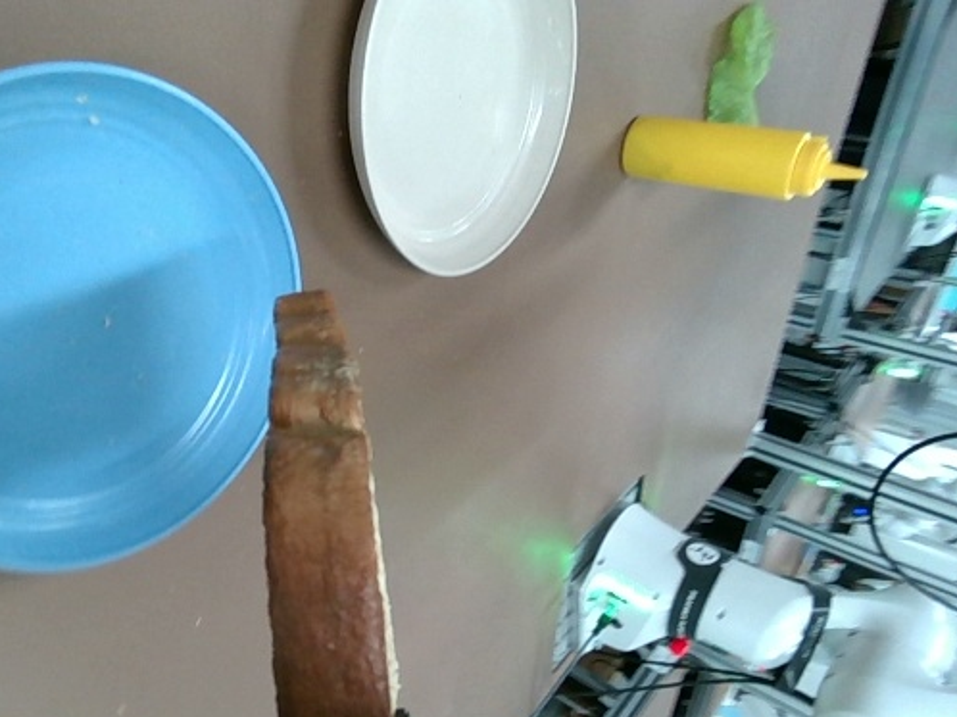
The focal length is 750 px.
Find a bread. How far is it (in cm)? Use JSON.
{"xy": [333, 658], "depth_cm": 12.0}
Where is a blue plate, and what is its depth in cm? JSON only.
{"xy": [52, 270], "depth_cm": 28.9}
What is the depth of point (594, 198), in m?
0.622
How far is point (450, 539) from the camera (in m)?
0.648
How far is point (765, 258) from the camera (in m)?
1.128
